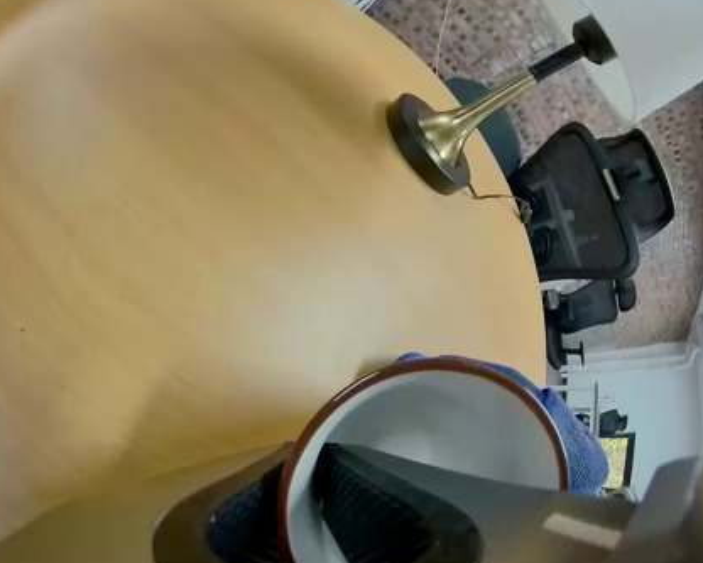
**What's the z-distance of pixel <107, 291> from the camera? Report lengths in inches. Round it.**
Estimated at 3 inches.

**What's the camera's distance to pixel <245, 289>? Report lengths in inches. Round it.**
Depth: 5 inches.

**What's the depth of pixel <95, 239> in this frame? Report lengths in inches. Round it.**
Its depth is about 3 inches.

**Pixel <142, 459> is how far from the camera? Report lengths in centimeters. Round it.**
It's 7 centimeters away.

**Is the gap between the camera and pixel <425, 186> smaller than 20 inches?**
yes

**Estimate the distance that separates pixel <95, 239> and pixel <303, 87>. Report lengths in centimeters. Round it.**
20 centimeters

